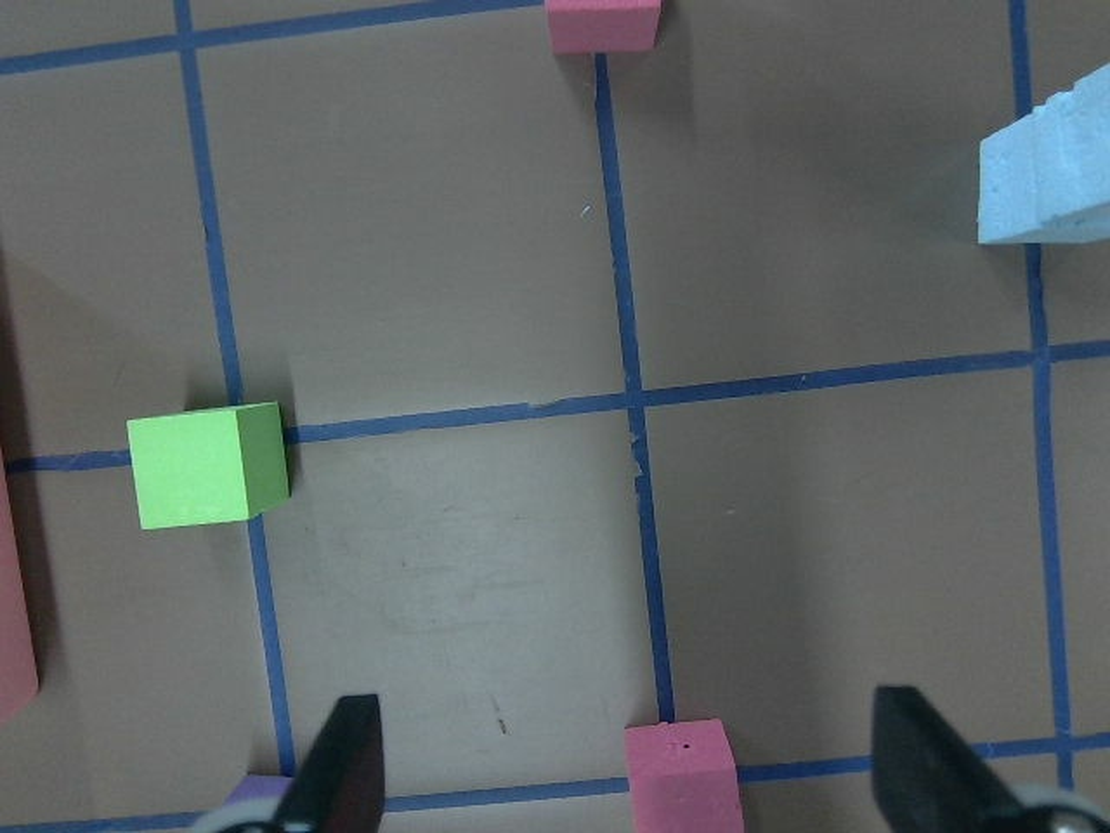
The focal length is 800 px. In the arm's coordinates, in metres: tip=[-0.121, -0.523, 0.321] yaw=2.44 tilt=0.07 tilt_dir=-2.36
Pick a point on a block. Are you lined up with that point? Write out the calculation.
Block: at (210, 467)
Where the gripper would land: (582, 489)
Gap right in the image ≈ -0.199 m
Gap up in the image ≈ 0.025 m
Image right, in the arm's axes = (cos(yaw), sin(yaw)) = (cos(2.44), sin(2.44)) = (-0.764, 0.645)
Image up, in the arm's axes = (-sin(yaw), cos(yaw)) = (-0.645, -0.764)
Move = gap right × image right + gap up × image up = -0.199 × (-0.764, 0.645) + 0.025 × (-0.645, -0.764) = (0.136, -0.147) m
Goal = tip + move = (-0.121, -0.523) + (0.136, -0.147) = (0.015, -0.670) m
Distance to move = √(0.136² + (-0.147)²) = 0.200 m
Lined up (within 0.02 m)? 0.200 ≥ 0.02, so no
